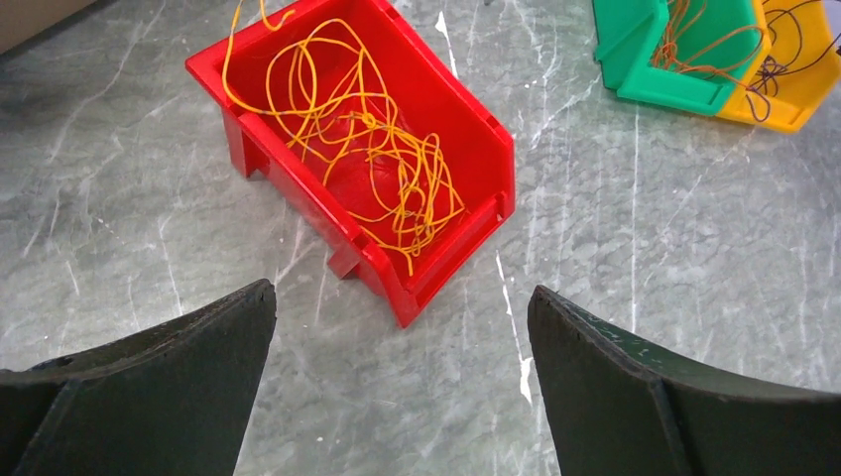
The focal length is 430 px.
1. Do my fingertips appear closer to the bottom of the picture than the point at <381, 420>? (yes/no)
no
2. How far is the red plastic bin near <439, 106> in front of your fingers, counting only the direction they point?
approximately 15.8 centimetres
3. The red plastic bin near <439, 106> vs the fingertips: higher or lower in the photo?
higher
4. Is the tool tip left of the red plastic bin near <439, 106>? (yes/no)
yes
